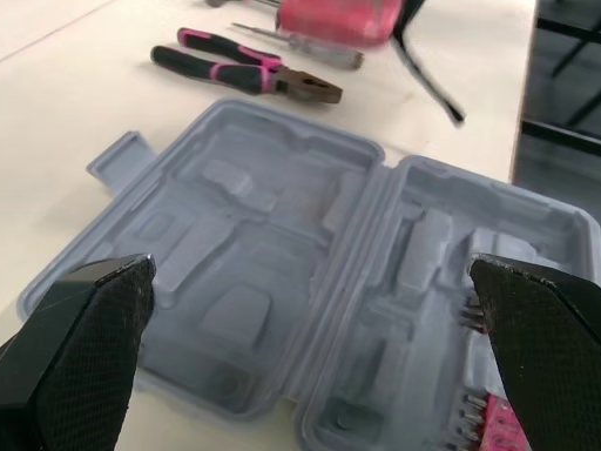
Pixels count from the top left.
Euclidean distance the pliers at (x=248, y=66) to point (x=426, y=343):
0.245 meters.
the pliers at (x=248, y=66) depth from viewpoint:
0.354 meters.
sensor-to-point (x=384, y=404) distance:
0.194 meters.
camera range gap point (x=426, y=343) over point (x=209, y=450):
0.042 meters.
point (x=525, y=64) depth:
0.453 meters.
